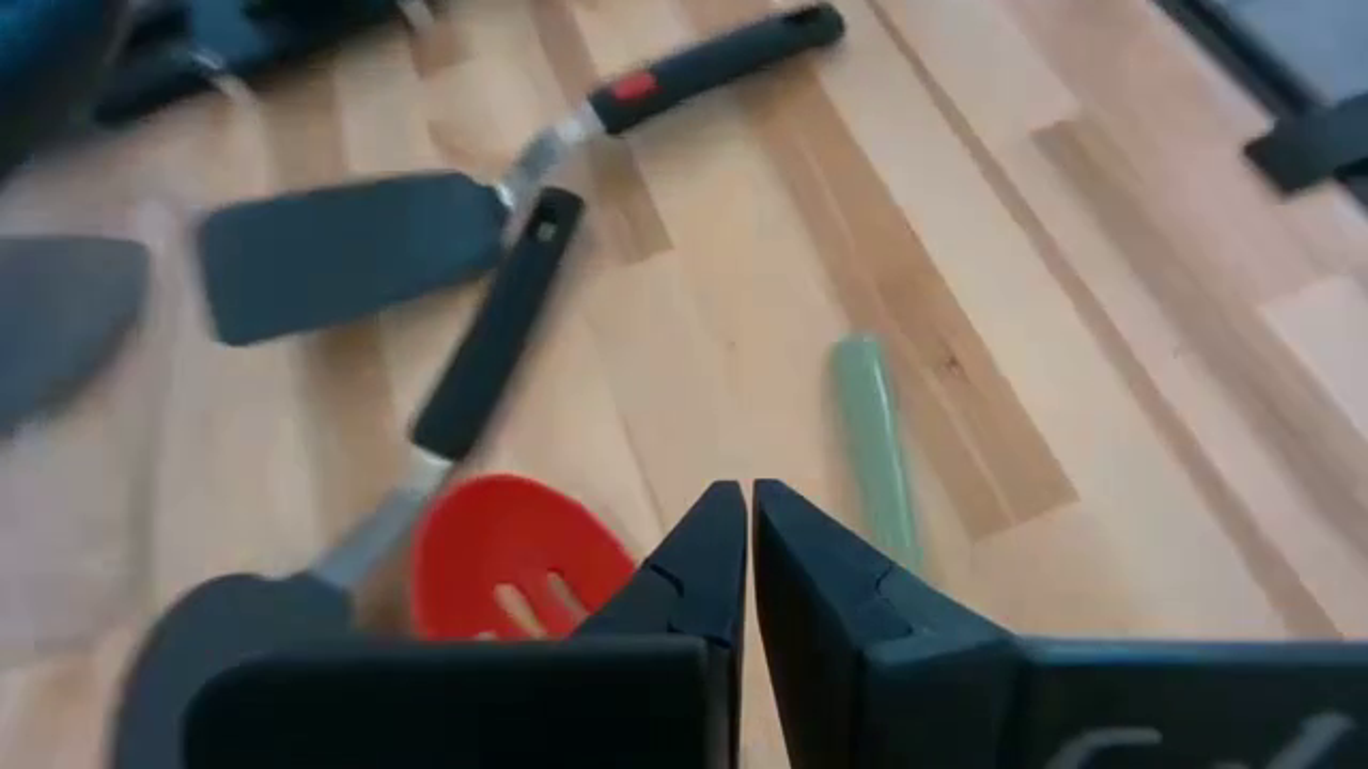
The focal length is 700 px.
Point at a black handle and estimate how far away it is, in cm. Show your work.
Position in the image: (458, 409)
Opposite edges: (435, 451), (575, 196)
Size in pixels = √((575 − 435)² + (451 − 196)²) = 291 px
Physical size ≈ 11.7 cm
Distance from the camera = focal length × physical size ÷ size in pixels = 700 × 11.7 ÷ 291 = 28.1 cm
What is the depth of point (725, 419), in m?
0.256
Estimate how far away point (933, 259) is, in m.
0.266
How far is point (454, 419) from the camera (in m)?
0.262
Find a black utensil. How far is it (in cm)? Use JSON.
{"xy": [244, 616], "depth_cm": 23.1}
